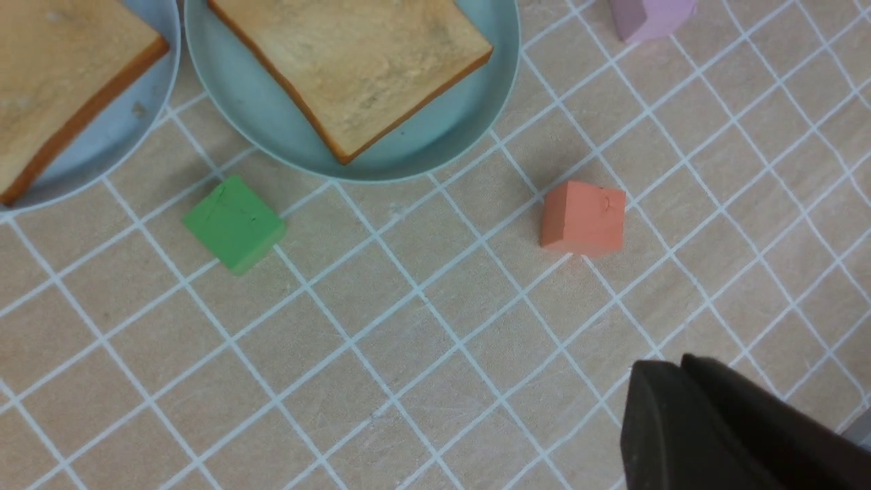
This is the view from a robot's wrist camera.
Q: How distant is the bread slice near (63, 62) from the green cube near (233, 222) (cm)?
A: roughly 12.1 cm
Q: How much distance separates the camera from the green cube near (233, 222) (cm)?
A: roughly 30.4 cm
